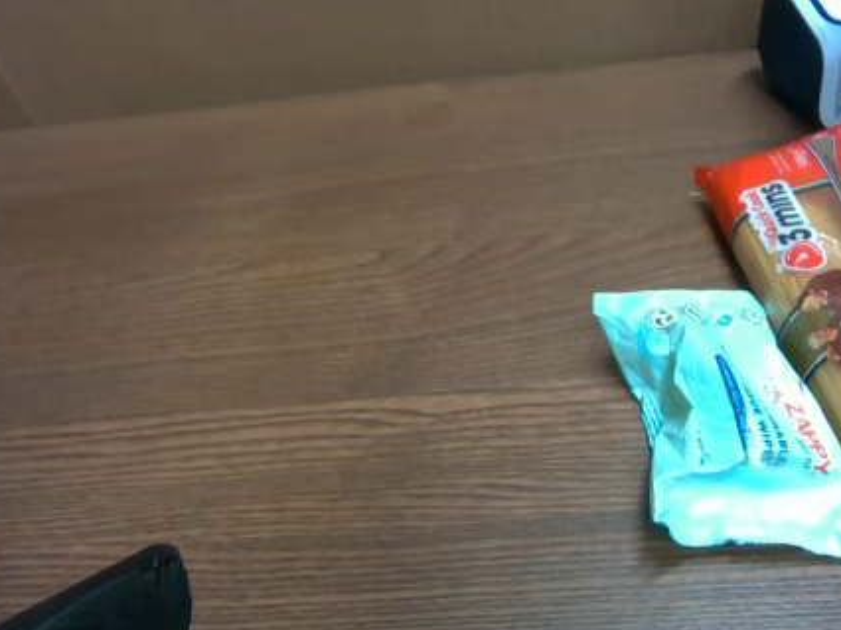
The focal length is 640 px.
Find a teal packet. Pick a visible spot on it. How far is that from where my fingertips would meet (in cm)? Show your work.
Where the fingertips would meet: pixel (507, 583), depth ≈ 9.5 cm
Teal packet: pixel (755, 480), depth ≈ 23.3 cm
Forward = object depth − fingertip depth = 23.3 − 9.5 = 13.8 cm
Right of the fingertips ≈ 8.9 cm
Down from the fingertips ≈ 1.2 cm
Distance = √(forward² + right² + down²) = √(13.8² + 8.9² + 1.2²) = 16.5 cm
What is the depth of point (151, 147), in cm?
53.7
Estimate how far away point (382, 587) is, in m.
0.24
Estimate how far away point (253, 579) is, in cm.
24.9
